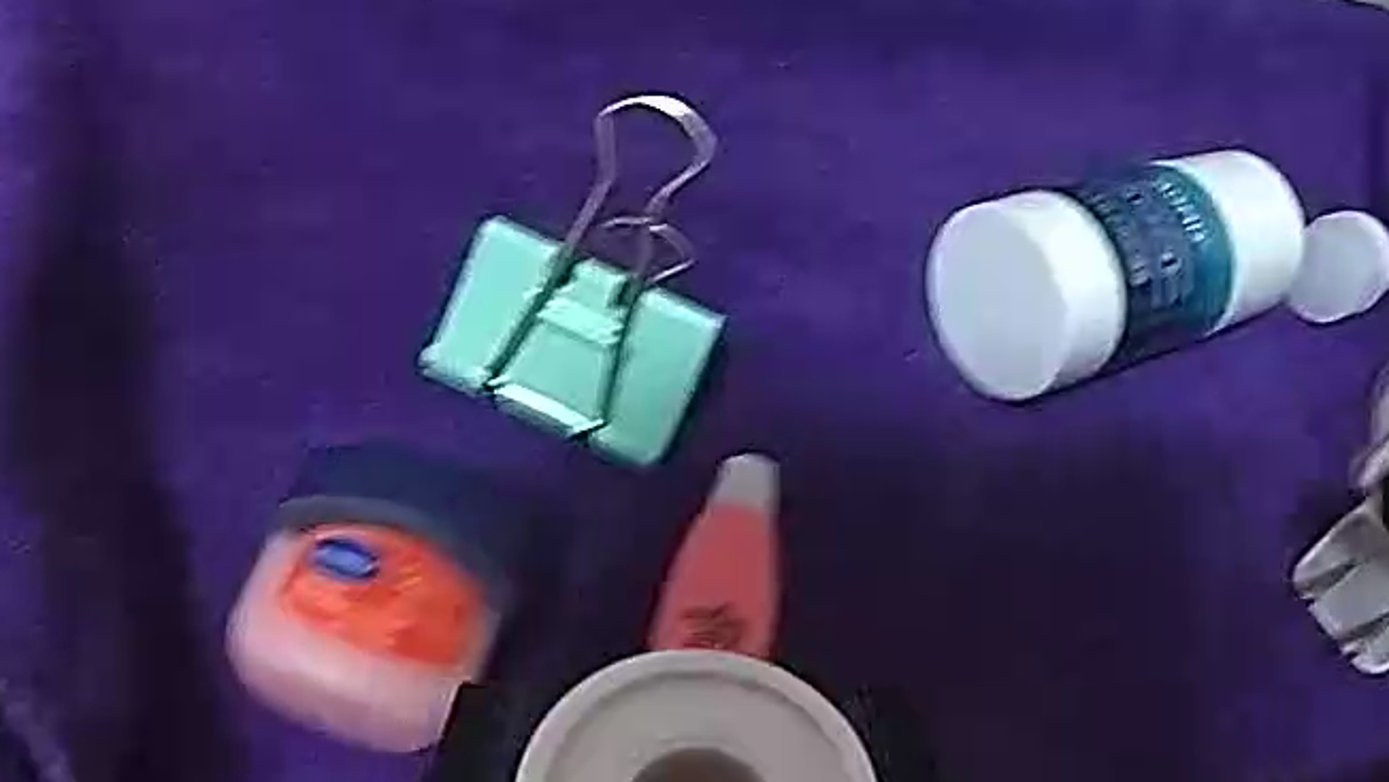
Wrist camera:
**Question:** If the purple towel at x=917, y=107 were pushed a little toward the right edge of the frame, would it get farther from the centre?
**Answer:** yes

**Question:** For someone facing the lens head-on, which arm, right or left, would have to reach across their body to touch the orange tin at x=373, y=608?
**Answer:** left

